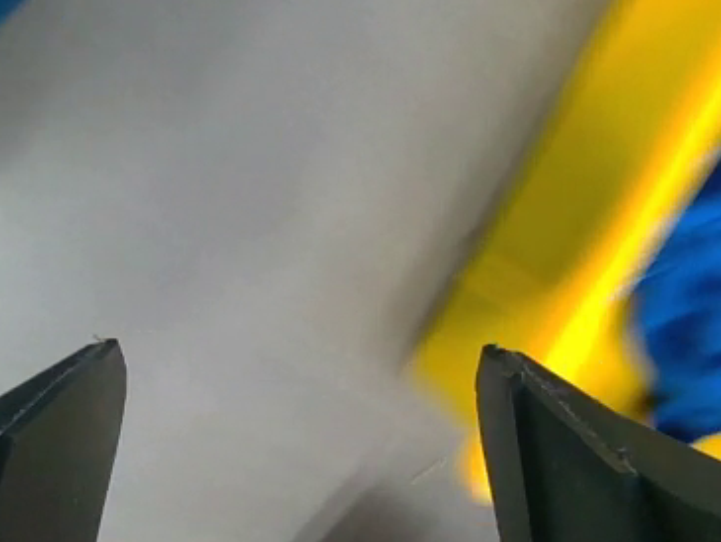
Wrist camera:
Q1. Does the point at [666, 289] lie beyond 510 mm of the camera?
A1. No

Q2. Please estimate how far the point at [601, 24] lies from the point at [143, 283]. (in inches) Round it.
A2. 7 in

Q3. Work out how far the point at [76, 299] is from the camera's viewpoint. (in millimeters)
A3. 211 mm

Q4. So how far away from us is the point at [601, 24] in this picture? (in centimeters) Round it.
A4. 29 cm

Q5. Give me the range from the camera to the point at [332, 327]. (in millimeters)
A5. 277 mm

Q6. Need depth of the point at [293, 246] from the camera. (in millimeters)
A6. 250 mm

